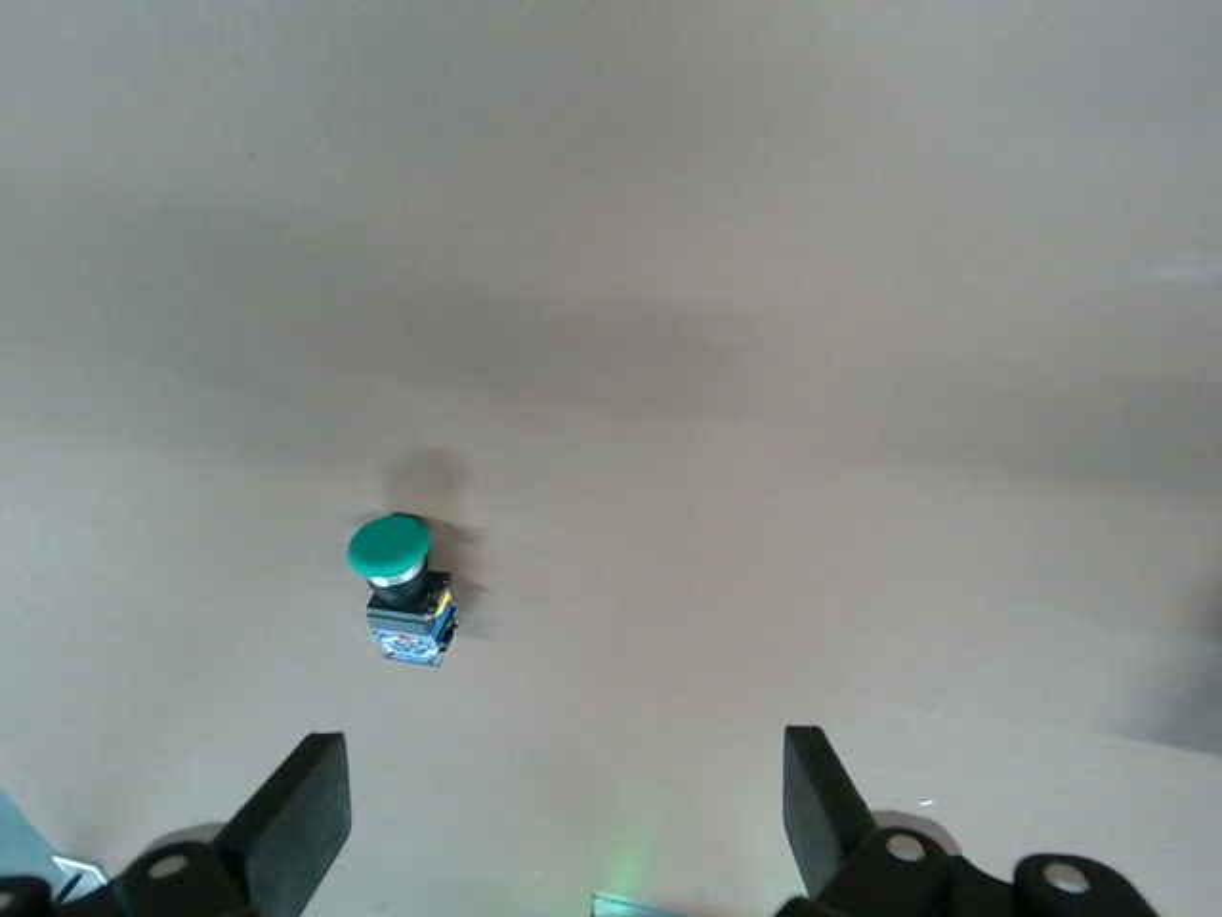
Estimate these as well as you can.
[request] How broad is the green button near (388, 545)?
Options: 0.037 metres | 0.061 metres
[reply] 0.037 metres
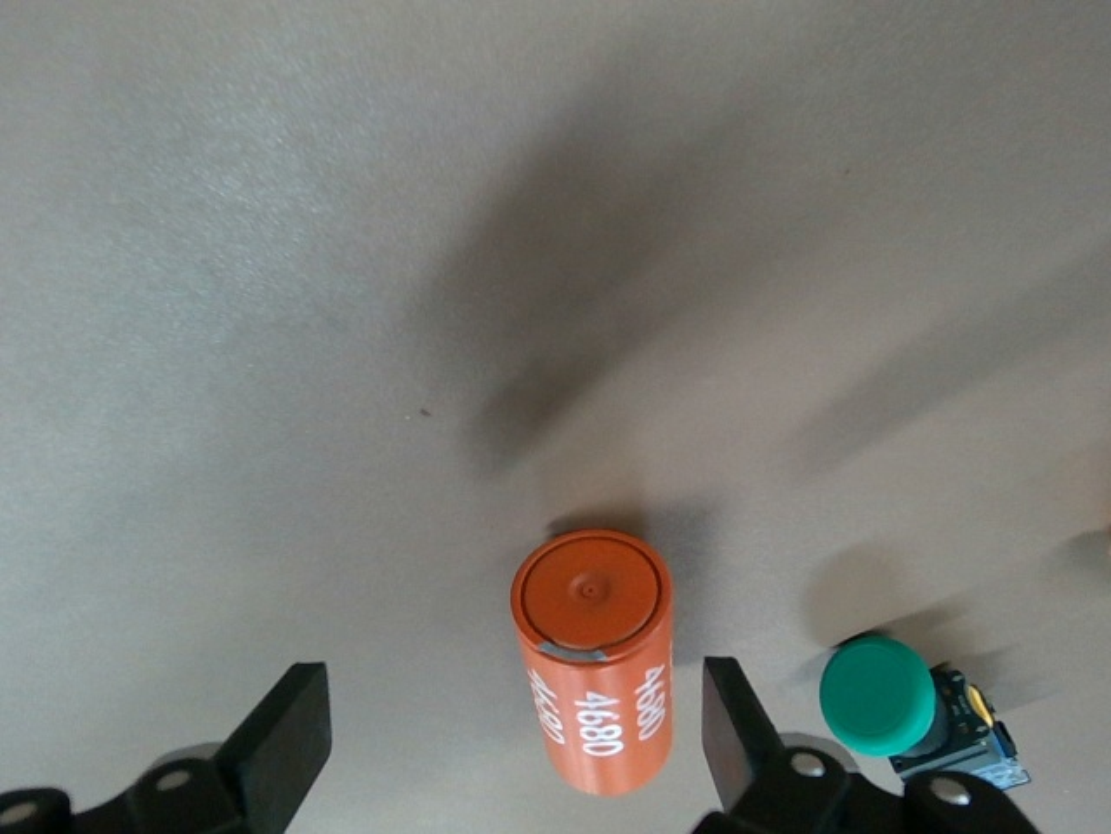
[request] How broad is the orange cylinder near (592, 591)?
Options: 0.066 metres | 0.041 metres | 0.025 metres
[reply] 0.041 metres
